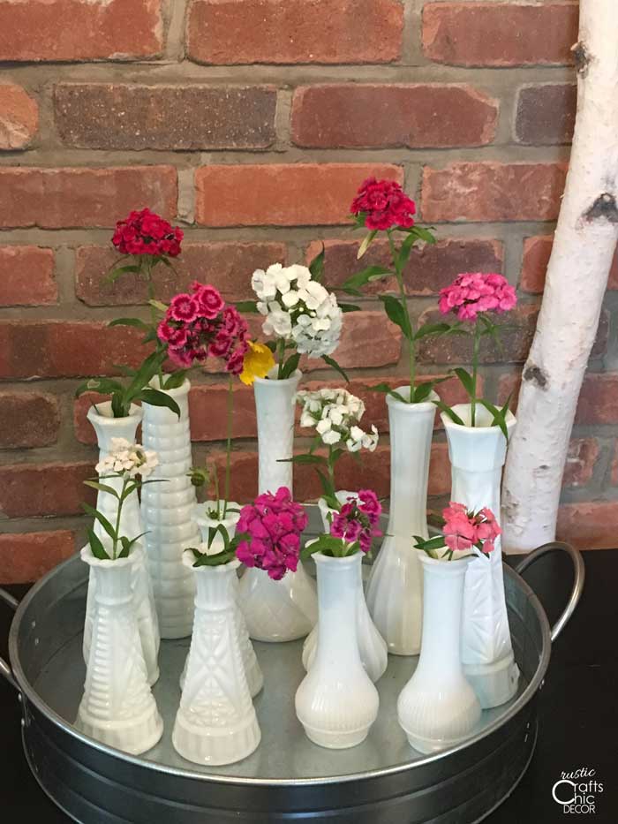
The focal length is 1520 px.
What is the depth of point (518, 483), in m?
1.446
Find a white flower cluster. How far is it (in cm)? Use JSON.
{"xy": [297, 308], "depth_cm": 108.6}
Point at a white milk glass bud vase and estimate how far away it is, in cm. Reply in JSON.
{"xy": [484, 573], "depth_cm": 116.1}
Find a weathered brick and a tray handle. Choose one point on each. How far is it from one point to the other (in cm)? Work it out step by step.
Weathered brick: pixel (165, 117), depth: about 131.8 cm
Tray handle: pixel (576, 579), depth: about 121.4 cm
Difference across the image: about 51.6 cm
Depth difference = 131.8 - 121.4 = 10.4 cm
Straight-line distance = sqrt(difference across the image^2 + depth difference^2) = sqrt(51.6^2 + 10.4^2) = 52.6 cm
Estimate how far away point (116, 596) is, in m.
1.094
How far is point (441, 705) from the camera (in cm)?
110.3
